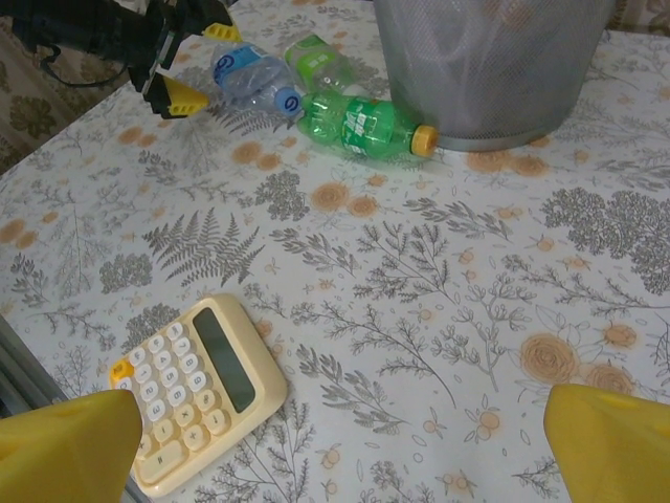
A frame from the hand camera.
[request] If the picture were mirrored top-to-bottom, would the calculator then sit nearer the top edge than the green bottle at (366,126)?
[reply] Yes.
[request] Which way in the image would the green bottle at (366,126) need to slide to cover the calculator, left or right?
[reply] Left.
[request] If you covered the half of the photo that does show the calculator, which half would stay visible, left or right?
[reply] Right.
